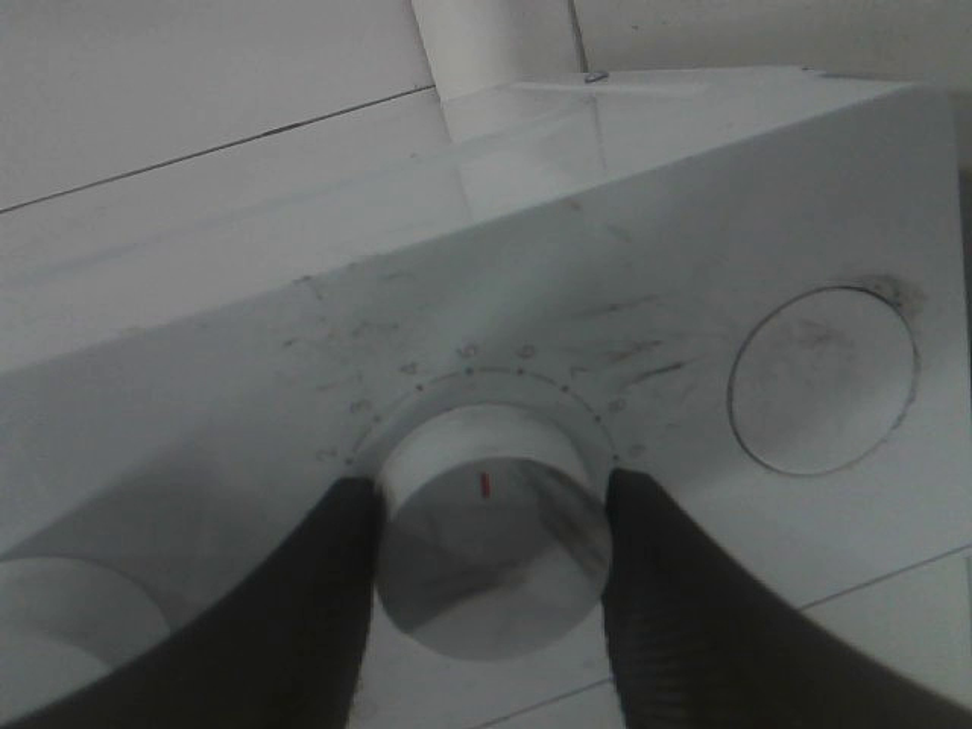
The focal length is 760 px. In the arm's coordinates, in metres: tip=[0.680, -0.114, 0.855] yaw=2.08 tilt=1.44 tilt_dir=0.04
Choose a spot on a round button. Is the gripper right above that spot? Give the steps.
Round button: at (822, 386)
Where the gripper would land: (487, 532)
Gap right in the image ≈ -0.007 m (measured parallel to the ground, though from here the point appears right of the landing spot)
Gap up in the image ≈ -0.009 m (measured parallel to the ground, though from here the point appears above the landing spot)
Image right, in the arm's axes = (cos(yaw), sin(yaw)) = (cos(2.08), sin(2.08)) = (-0.487, 0.873)
Image up, in the arm's axes = (-sin(yaw), cos(yaw)) = (-0.873, -0.487)
Move = gap right · image right + gap up · image up = -0.007 · (-0.487, 0.873) + (-0.009) · (-0.873, -0.487) = (0.011, -0.002) m
Goal = tip + move = (0.680, -0.114) + (0.011, -0.002) = (0.691, -0.116) m
Length of the move = √(0.011² + (-0.002)²) = 0.011 m
Lined up (within 0.02 m)? 0.011 < 0.02, so yes
